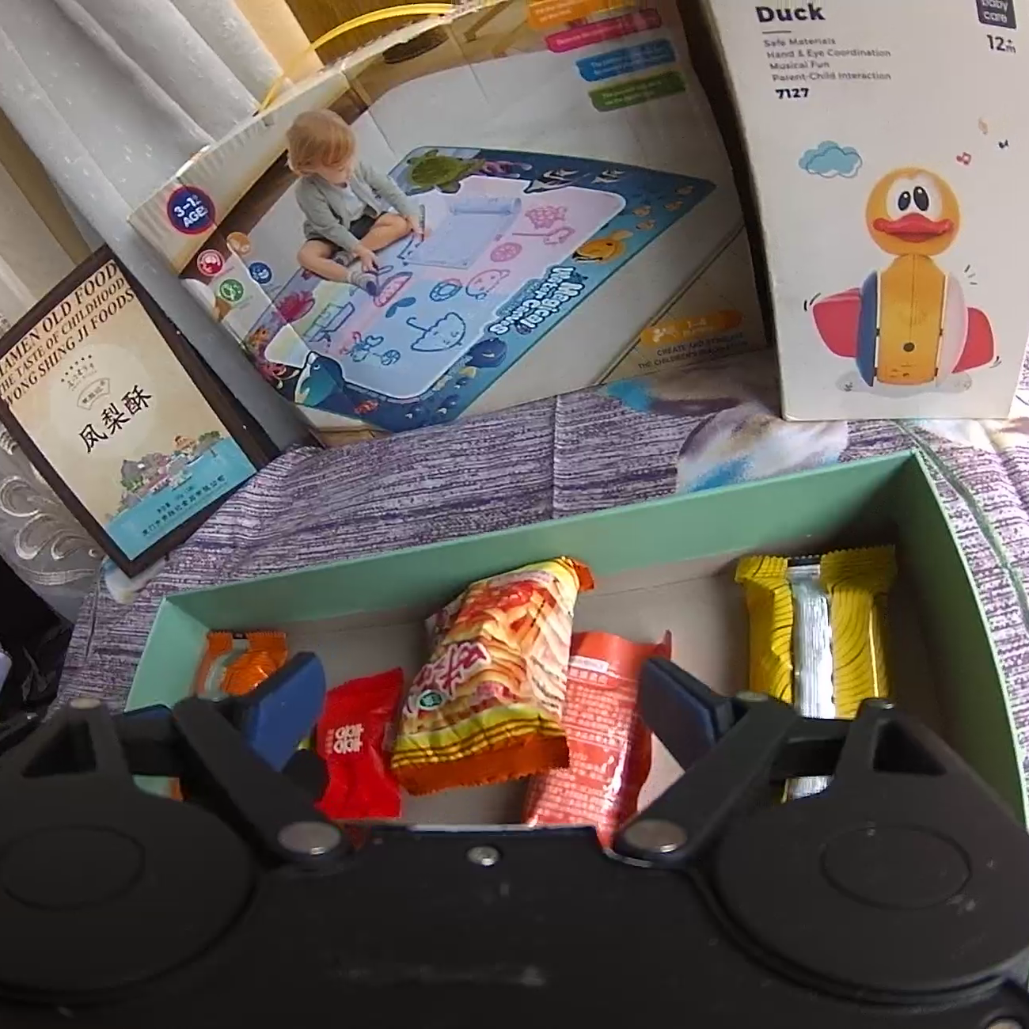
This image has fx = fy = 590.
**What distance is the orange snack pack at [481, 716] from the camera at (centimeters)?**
About 19.2 cm.

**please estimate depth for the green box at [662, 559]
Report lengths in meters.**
About 0.234 m.

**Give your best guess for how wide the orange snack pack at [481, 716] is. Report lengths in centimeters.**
About 5.2 cm.

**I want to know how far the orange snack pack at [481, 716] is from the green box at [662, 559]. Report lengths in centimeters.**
About 10.0 cm.

